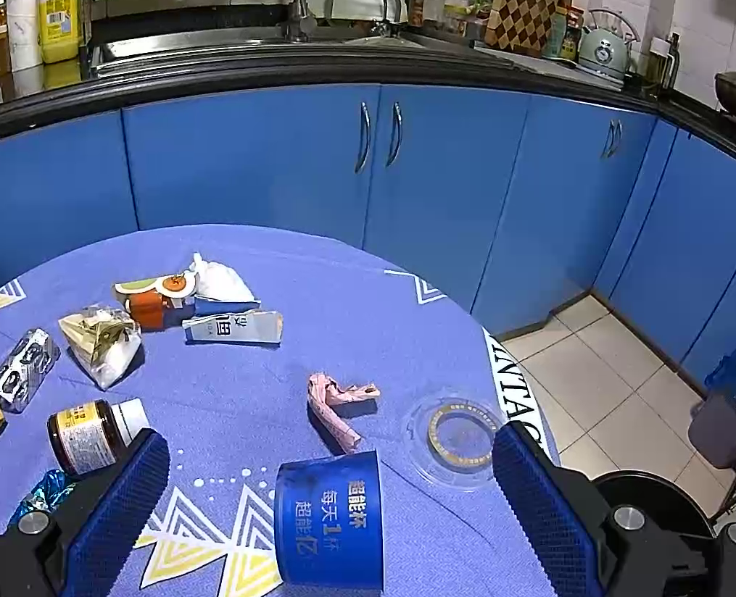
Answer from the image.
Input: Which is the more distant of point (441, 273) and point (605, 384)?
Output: Point (605, 384).
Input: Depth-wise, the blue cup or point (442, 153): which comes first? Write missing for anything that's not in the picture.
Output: The blue cup.
